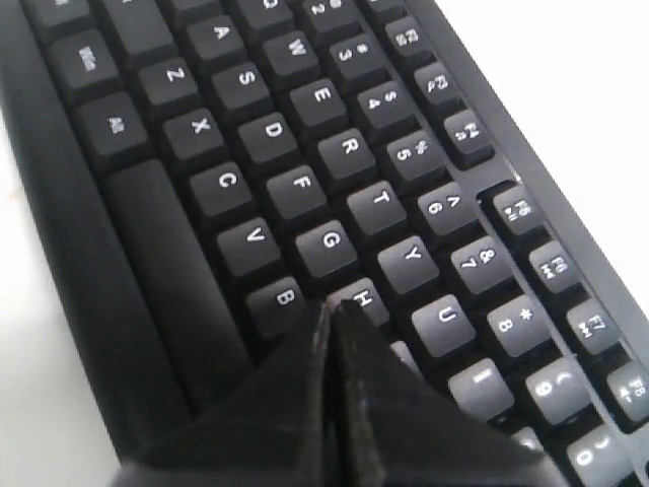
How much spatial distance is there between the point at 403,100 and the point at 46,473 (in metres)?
0.146

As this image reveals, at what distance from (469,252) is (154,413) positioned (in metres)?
0.095

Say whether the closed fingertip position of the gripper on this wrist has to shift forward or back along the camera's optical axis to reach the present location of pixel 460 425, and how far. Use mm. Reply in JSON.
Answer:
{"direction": "back", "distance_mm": 56}

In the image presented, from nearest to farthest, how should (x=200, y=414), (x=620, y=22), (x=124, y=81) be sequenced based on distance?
1. (x=200, y=414)
2. (x=124, y=81)
3. (x=620, y=22)

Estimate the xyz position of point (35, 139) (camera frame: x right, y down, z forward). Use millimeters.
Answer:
(-84, -24, 147)

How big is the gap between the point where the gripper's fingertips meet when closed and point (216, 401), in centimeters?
3.2

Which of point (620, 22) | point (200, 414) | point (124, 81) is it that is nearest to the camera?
point (200, 414)

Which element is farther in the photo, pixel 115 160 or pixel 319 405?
pixel 115 160

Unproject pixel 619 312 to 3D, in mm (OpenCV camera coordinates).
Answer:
(86, 26, 147)

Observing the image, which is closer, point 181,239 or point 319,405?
point 319,405

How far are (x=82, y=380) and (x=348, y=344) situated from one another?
0.089m

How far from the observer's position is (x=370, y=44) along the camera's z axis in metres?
0.164

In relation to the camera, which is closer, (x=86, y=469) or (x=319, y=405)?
(x=319, y=405)

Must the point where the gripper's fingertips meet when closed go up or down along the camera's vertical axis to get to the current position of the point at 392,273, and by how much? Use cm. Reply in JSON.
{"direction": "up", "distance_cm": 1.9}

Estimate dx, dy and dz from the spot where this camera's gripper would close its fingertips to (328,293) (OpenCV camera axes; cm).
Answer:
(0.0, -1.4, 1.8)

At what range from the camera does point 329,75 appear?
16.1 cm

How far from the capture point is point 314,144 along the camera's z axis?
151 mm

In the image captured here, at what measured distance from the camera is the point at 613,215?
18.3 centimetres

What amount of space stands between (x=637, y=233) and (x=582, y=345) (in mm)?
68

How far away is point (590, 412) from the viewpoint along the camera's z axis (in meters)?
0.135

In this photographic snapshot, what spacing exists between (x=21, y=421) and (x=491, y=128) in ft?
0.530

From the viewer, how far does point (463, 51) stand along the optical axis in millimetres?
171

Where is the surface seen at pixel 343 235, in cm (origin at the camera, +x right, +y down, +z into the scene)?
(0.6, 0.4, 14.3)

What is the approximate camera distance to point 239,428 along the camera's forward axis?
2.46 inches

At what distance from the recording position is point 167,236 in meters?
0.138

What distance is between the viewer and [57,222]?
0.141 meters

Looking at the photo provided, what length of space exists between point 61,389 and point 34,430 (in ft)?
0.039
